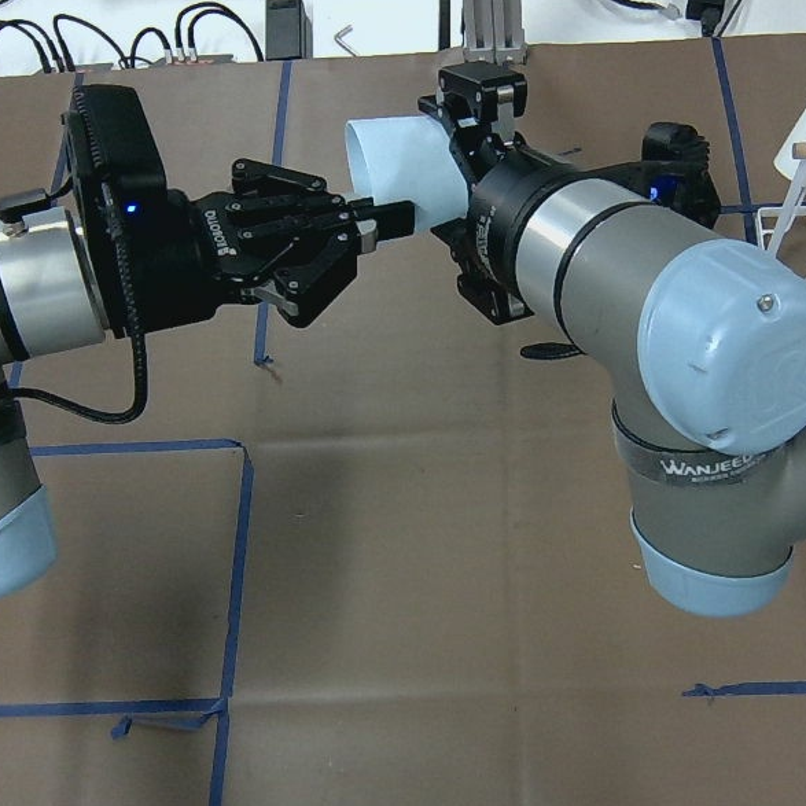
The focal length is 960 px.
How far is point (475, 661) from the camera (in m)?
0.799
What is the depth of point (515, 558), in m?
0.834
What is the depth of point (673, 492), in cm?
43.1
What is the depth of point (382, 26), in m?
1.218
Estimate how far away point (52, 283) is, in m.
0.487
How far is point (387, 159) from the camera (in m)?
0.566
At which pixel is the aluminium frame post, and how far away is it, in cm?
(493, 33), 103.4 cm
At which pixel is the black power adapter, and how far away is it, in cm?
(287, 26), 120.9 cm
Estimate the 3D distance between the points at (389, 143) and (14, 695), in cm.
56.7
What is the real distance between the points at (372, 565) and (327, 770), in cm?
17.3
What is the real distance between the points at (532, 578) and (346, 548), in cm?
16.6
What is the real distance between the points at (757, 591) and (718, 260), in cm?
17.7
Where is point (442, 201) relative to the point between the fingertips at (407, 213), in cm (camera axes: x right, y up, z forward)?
2.1, 0.9, 0.7
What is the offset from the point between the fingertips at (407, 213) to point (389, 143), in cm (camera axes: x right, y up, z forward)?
-0.9, 3.8, -1.4
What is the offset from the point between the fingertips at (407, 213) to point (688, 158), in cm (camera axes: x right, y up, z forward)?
15.5, 0.9, -8.0
